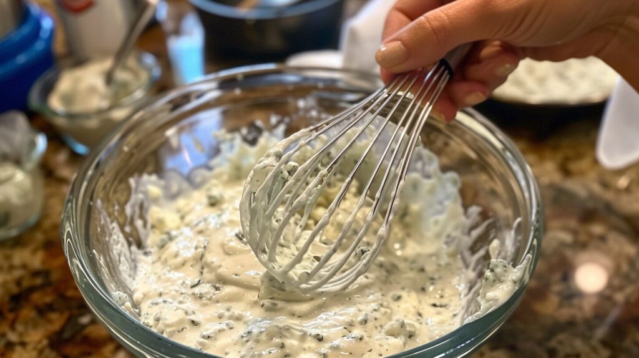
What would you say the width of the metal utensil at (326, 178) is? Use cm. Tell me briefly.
Somewhere near 8 cm.
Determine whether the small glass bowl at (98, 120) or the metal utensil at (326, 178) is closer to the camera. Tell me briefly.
Going with the metal utensil.
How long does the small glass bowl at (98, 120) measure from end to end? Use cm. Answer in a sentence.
It comes to about 10 cm.
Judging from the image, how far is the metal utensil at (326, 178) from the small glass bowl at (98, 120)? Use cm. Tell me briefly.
~31 cm
